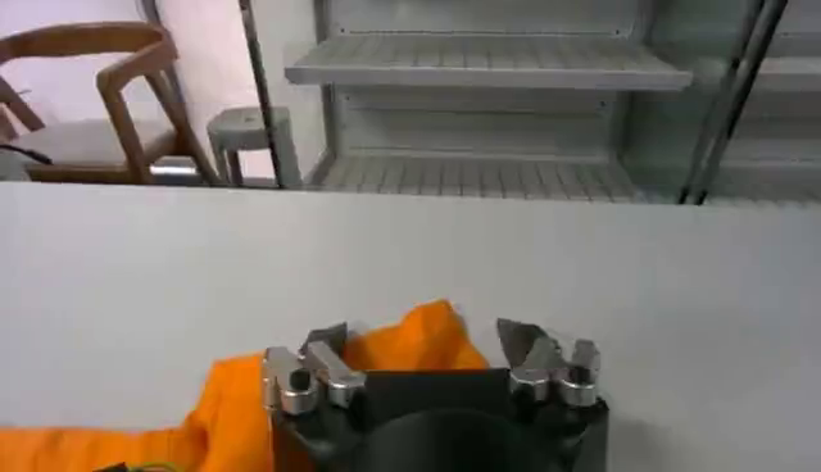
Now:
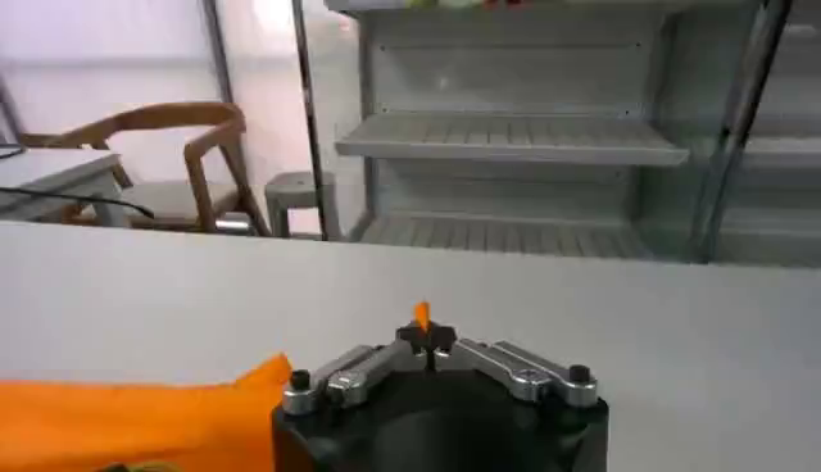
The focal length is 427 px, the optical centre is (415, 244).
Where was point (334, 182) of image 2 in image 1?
[287, 118]
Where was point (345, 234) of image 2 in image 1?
[304, 179]
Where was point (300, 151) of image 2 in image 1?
[246, 82]
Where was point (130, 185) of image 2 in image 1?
[41, 126]
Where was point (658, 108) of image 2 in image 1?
[653, 25]
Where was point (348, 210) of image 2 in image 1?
[306, 151]
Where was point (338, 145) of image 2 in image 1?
[288, 72]
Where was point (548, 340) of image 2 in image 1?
[609, 339]
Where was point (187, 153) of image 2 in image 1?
[102, 85]
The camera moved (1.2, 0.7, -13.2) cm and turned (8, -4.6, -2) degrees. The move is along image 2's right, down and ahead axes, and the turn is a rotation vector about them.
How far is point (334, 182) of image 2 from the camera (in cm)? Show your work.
In image 1: (287, 118)
Lens distortion: small
Without the rotation = (287, 118) rotated by (-8, 4.6, 2) degrees = (330, 179)
Parallax in x = 330 - 334 = -4 px, too small to triangulate
Depth by eye ≈ 121.0 cm
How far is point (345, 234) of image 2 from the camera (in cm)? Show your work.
In image 1: (304, 179)
Lens distortion: small
Without the rotation = (304, 179) rotated by (-8, 4.6, 2) degrees = (342, 237)
Parallax in x = 342 - 345 = -3 px, too small to triangulate
Depth by eye ≈ 132.8 cm
